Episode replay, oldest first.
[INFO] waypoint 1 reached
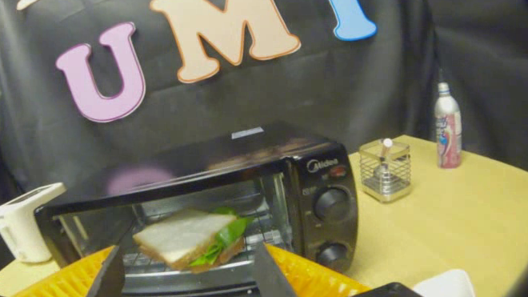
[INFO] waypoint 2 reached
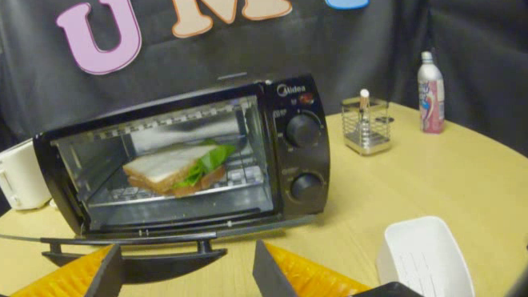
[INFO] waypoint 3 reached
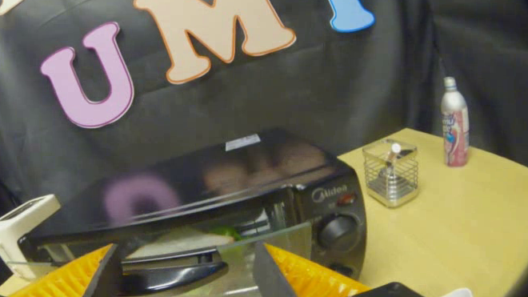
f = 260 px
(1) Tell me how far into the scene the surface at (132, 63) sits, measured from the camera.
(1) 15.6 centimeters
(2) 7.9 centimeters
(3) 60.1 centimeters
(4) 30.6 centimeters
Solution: (3)
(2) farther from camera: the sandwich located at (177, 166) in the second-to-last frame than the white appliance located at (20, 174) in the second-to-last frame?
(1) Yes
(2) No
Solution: (2)
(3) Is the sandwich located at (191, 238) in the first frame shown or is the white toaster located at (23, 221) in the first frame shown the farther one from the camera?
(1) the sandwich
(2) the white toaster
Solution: (2)
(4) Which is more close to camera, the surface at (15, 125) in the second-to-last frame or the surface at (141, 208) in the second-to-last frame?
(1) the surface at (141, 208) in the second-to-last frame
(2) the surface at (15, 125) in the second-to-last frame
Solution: (1)
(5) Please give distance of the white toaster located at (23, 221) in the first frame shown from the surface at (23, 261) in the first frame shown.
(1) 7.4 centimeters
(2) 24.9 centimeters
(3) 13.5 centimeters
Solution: (3)
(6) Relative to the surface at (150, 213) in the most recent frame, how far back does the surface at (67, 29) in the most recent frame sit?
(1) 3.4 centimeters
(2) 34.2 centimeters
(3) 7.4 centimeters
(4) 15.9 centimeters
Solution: (2)
